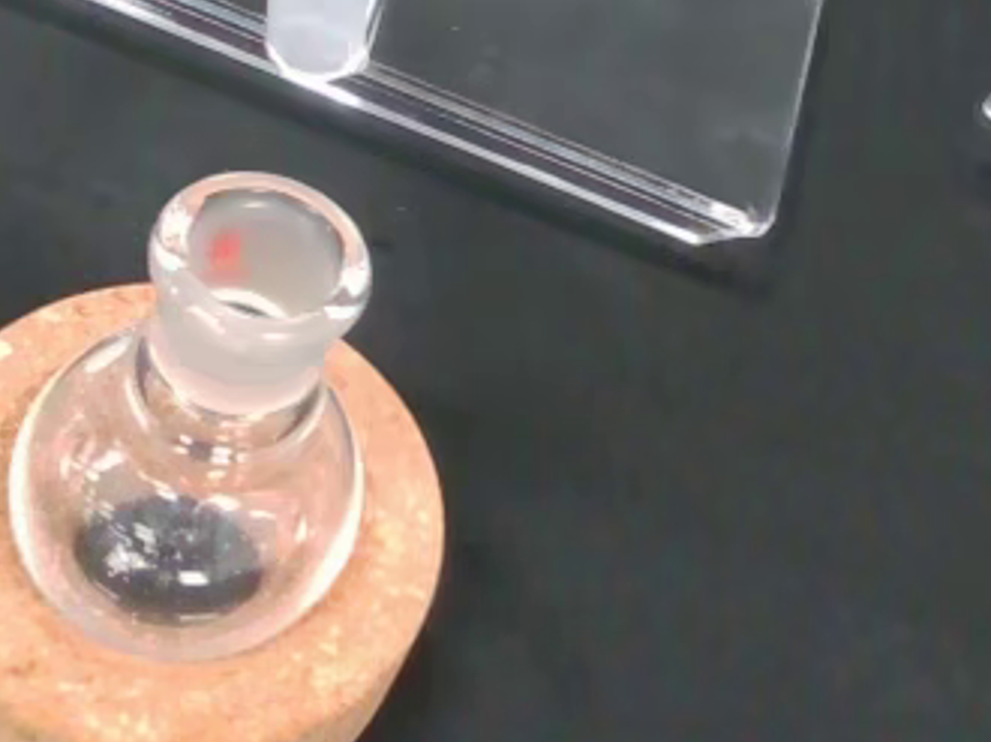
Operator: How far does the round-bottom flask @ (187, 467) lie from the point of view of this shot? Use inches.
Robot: Roughly 10 inches from the viewpoint.
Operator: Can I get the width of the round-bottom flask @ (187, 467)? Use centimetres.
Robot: Something like 4 centimetres.
